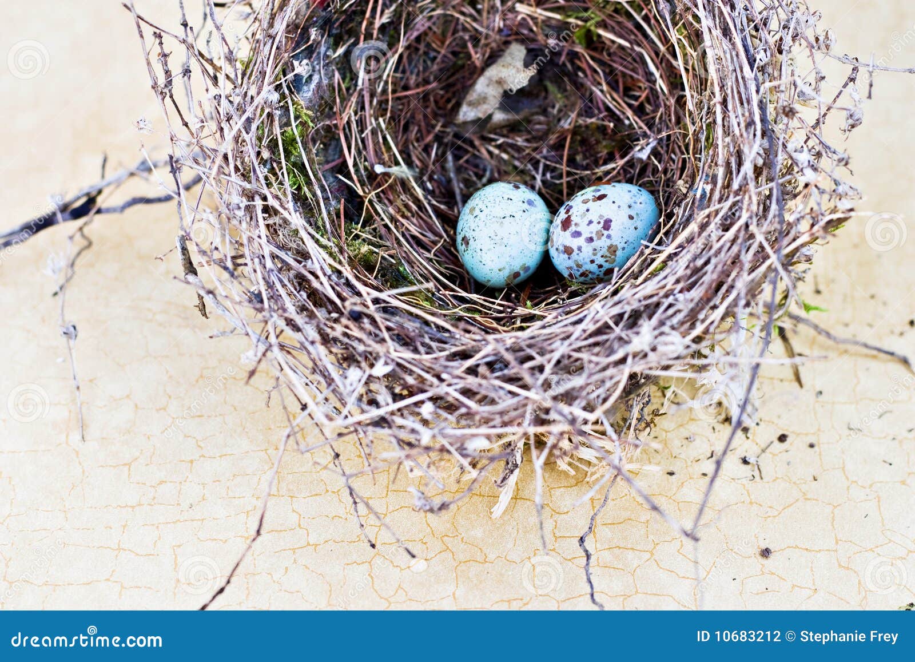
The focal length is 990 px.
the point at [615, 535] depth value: 18.3 centimetres
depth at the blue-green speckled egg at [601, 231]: 18.0 centimetres
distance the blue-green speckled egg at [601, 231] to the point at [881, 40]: 8.5 centimetres
